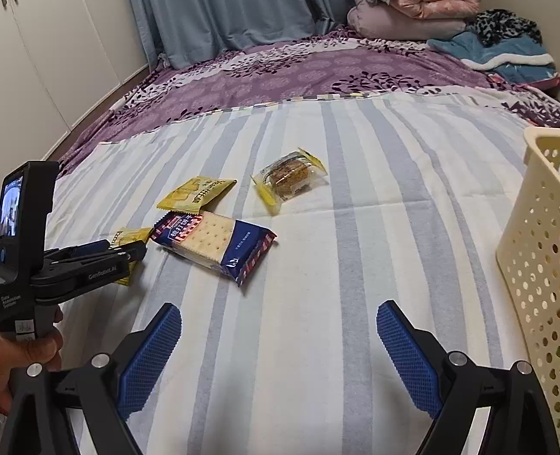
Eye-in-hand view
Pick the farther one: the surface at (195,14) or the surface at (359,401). The surface at (195,14) is deeper.
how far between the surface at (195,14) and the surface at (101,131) Looks like 80.9cm.
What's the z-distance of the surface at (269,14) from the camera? I'd say 105.8cm.
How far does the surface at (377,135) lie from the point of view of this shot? About 30.6cm from the camera.
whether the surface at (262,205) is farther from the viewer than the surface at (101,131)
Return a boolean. false
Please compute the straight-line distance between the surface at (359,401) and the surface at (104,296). Estimated: 25.3cm.
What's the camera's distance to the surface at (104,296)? That's 22.6cm.
